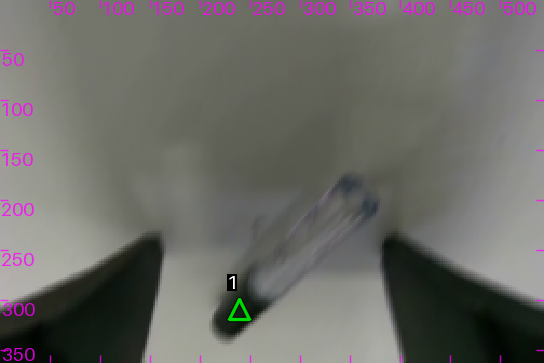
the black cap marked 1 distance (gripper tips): 4 cm
